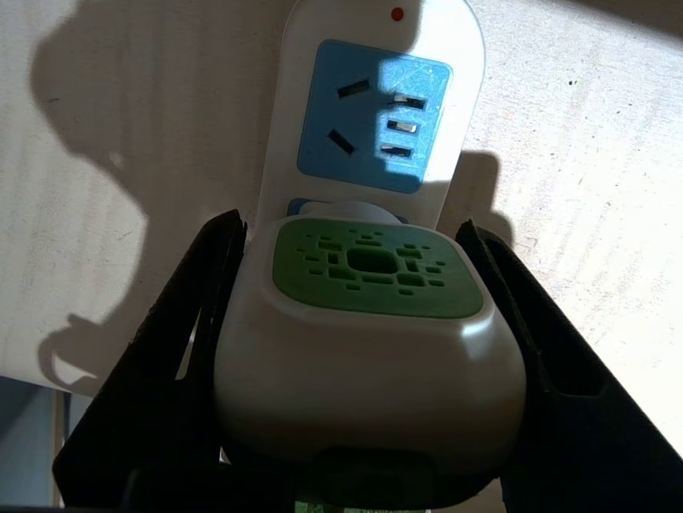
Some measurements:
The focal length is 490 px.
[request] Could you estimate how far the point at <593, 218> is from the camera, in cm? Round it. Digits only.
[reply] 17
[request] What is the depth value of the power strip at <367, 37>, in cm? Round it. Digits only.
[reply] 12
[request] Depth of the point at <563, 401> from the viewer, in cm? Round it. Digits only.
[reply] 8
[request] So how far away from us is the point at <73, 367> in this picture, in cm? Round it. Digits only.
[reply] 21
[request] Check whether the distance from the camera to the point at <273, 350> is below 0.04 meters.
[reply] No
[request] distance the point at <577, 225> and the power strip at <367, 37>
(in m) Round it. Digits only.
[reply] 0.10
